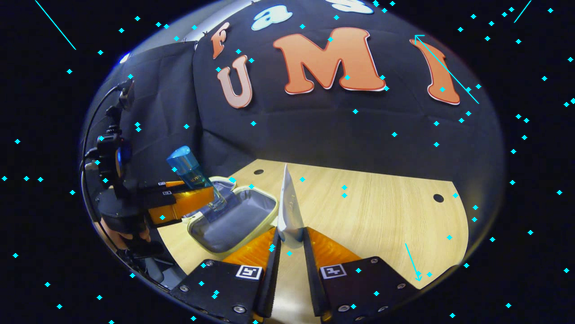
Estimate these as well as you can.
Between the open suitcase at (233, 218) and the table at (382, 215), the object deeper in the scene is the open suitcase.
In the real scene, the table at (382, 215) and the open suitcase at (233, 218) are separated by 481 mm, point to point.
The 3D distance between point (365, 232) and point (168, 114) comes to 1120 mm.
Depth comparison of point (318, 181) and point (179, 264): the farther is point (318, 181).
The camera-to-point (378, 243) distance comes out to 282 mm.
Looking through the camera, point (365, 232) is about 326 mm away.
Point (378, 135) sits 437 mm from the camera.
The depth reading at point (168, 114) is 605 mm.
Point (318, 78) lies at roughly 393 mm from the camera.
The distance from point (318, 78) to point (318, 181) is 439 mm.
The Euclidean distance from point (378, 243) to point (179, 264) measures 595 mm.
